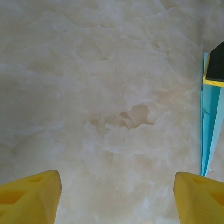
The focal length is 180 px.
If I'm looking through this camera, how far away is the paper plane seen at (x=210, y=126)? No need to be exact. Don't use digits.
Twenty-six centimetres
Would the gripper have to move left or right to meet the paper plane seen at (x=210, y=126)?
Right
